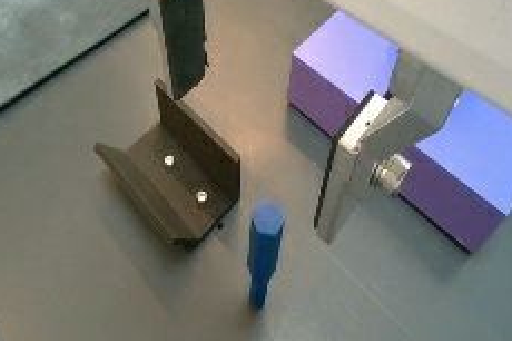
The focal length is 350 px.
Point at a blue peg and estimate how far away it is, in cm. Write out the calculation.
Position in the image: (266, 226)
Opposite edges: (250, 252), (276, 257)
Size in the image = sqrt((276 - 250)**2 + (257 - 252)**2) = 26 px
True size ~ 1.8 cm
Distance = focal length * true size / size in the image = 350 * 1.8 / 26 = 24.2 cm
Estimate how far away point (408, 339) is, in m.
0.296
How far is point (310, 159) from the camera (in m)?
0.382
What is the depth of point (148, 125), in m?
0.404
